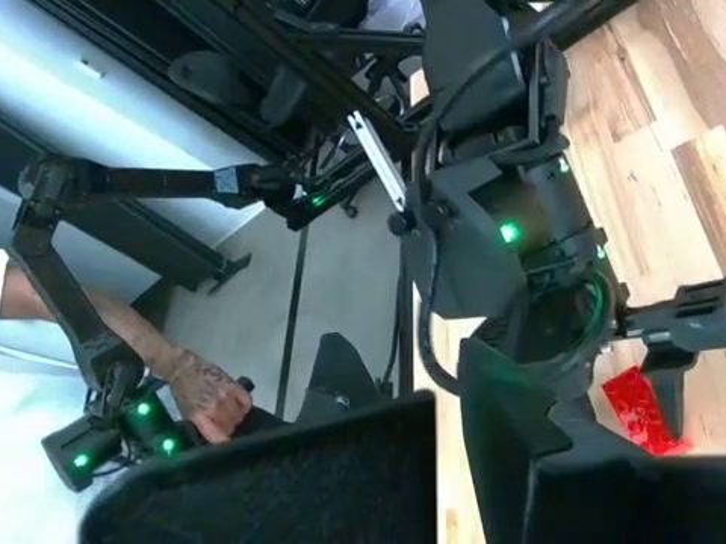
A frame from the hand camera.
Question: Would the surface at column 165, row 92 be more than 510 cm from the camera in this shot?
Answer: no

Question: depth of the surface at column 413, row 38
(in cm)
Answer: The surface at column 413, row 38 sits about 59.3 cm away.

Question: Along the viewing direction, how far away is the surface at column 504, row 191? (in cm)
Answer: I'd say 24.7 cm.

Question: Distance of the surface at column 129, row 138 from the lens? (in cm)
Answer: The depth is 290.2 cm.

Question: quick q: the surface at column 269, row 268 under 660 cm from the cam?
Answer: yes

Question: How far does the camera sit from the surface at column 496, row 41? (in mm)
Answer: It's 258 mm away.

